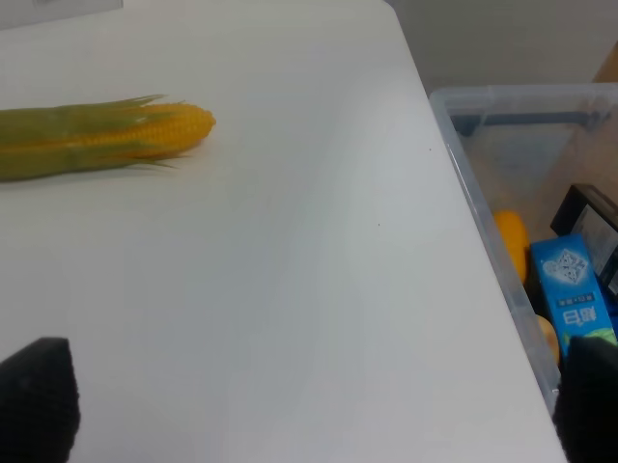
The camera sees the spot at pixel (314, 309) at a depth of 43.1 cm.
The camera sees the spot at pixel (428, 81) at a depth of 87.8 cm.
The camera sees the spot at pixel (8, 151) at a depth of 43.6 cm.
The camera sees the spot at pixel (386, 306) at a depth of 44.1 cm.
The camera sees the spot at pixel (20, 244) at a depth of 43.0 cm.
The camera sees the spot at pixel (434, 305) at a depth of 44.7 cm.
